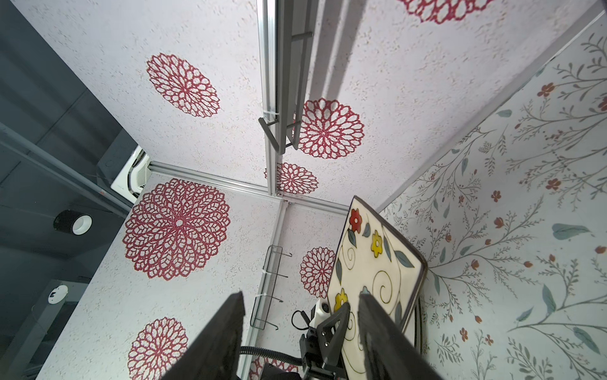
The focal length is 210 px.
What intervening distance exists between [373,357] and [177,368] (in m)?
0.065

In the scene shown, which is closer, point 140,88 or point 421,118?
point 421,118

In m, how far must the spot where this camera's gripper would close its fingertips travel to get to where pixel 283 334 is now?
0.731

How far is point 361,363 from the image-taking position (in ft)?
0.937

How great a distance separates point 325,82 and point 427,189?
1.110ft

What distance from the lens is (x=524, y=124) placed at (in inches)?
12.26

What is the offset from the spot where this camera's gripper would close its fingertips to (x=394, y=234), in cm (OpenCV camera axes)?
(11.1, 0.4, 15.8)

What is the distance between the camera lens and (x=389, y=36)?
0.357 metres

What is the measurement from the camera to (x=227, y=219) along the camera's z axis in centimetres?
84.2

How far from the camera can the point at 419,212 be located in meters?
0.529

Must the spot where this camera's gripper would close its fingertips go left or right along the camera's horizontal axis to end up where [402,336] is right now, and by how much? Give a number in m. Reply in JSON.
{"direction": "right", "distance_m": 0.034}

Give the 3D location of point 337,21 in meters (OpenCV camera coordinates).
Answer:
(0.060, -0.255, 0.352)

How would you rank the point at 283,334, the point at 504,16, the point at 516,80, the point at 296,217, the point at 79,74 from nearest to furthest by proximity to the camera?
the point at 504,16 < the point at 516,80 < the point at 79,74 < the point at 283,334 < the point at 296,217

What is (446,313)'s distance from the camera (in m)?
0.383

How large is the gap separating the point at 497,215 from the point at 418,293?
22.4cm

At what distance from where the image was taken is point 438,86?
1.342ft

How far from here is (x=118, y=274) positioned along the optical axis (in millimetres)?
720

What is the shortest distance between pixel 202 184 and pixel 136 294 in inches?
16.44

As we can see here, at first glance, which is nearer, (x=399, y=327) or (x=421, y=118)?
(x=399, y=327)

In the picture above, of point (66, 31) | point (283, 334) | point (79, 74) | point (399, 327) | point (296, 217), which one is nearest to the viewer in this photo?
point (399, 327)

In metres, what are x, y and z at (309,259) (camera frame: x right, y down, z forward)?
(0.028, 0.267, 0.813)

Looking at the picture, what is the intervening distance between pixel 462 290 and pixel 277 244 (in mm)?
577

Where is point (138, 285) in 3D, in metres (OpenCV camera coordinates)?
(-0.550, 0.315, 0.713)

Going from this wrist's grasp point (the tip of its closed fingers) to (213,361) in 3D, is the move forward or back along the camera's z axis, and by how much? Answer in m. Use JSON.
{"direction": "back", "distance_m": 0.029}

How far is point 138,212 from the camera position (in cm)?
81.8

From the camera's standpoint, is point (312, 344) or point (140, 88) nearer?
point (312, 344)

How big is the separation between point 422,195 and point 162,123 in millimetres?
769
